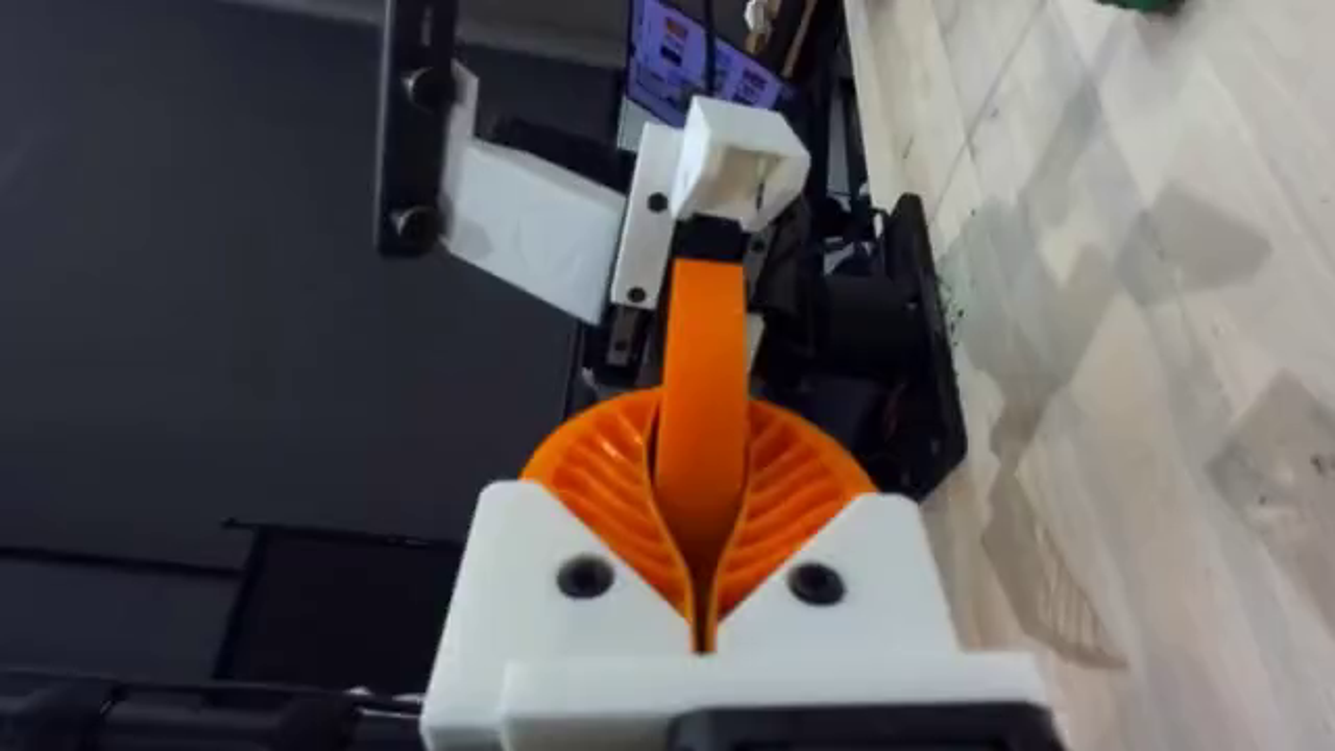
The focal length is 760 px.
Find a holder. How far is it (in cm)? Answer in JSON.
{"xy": [743, 155], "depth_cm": 25.3}
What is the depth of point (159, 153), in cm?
256.1
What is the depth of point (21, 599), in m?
1.892
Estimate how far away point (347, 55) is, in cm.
292.5
